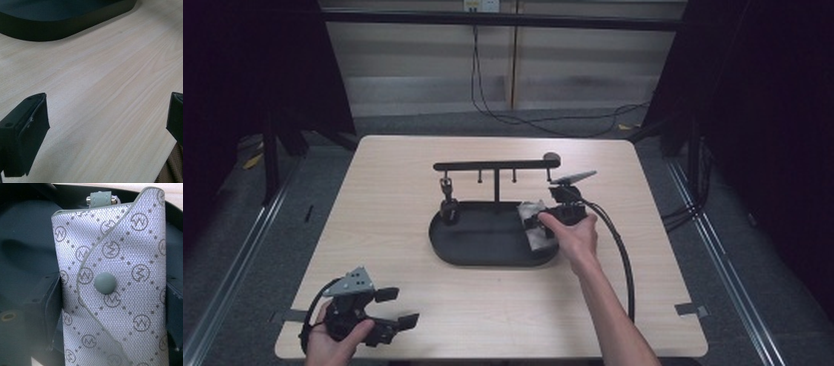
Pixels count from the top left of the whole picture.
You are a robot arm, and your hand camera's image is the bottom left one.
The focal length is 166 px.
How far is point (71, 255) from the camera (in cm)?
8.3
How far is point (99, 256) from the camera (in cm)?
8.0
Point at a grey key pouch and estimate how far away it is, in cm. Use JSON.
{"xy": [111, 286], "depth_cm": 7.9}
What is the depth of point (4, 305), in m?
0.203
